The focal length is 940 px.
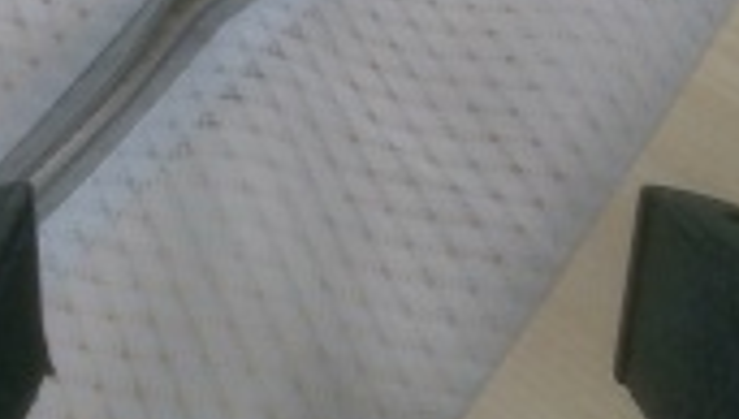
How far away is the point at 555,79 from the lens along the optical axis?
0.182 m

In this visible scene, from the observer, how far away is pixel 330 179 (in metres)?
0.168

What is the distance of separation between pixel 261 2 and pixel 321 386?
0.076 m

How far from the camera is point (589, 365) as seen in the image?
162 mm

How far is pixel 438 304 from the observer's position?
6.31 inches

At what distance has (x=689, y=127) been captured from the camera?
0.612 ft

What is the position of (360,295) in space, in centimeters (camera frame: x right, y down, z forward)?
(-0.2, 1.4, 15.9)

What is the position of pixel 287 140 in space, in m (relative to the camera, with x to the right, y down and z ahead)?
(-0.015, -0.013, 0.170)

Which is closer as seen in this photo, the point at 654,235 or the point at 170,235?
the point at 654,235

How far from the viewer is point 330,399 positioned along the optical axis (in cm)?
15.1

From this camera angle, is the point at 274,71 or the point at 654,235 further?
the point at 274,71

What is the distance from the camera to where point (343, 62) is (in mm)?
178

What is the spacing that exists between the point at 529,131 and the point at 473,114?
11 mm

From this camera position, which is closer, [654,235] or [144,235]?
[654,235]

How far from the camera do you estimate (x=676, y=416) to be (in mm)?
95

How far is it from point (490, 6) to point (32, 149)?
0.093m

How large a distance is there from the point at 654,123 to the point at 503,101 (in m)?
0.030

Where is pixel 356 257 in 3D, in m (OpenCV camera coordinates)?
(-0.003, 0.008, 0.162)

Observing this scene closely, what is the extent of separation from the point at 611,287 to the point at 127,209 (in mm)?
85

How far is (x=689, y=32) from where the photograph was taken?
0.640 feet

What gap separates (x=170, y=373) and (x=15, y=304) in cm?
7.0
